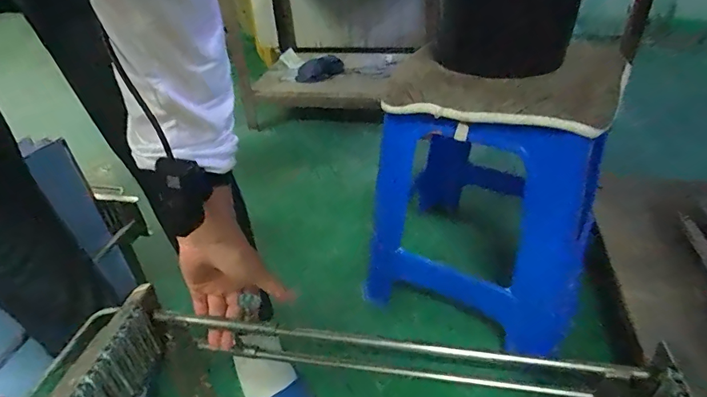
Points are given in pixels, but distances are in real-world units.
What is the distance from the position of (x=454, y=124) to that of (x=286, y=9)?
125.8 centimetres

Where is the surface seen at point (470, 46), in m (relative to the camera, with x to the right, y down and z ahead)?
(0.167, -0.217, 0.627)

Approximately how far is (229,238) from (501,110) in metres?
0.350

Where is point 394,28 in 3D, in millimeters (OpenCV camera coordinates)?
(141, -581, 1497)

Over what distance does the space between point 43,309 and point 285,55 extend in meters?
1.152

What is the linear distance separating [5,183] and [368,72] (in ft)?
3.524

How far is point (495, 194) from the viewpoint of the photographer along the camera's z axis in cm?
94.1

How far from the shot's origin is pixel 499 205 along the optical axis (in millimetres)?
943

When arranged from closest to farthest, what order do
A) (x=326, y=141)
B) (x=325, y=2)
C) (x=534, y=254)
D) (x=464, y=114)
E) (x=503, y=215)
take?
(x=464, y=114)
(x=534, y=254)
(x=503, y=215)
(x=326, y=141)
(x=325, y=2)

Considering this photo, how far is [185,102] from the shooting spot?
367 millimetres

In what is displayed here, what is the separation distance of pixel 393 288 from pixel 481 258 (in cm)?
27.2

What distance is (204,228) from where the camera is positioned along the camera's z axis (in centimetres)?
45.6

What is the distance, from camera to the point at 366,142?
51.19 inches

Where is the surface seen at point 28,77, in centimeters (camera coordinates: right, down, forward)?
(-60.5, -22.5, 81.8)

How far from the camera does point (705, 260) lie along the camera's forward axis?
67.3 centimetres

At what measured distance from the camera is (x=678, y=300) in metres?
0.643

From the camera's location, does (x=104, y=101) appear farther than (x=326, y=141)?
No

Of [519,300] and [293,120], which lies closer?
[519,300]

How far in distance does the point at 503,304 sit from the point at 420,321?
0.158 metres

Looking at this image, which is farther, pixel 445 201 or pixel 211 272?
pixel 445 201

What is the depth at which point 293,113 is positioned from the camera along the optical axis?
1432mm

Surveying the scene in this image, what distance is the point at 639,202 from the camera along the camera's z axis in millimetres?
820

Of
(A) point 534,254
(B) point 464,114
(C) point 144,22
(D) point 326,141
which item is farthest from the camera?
(D) point 326,141
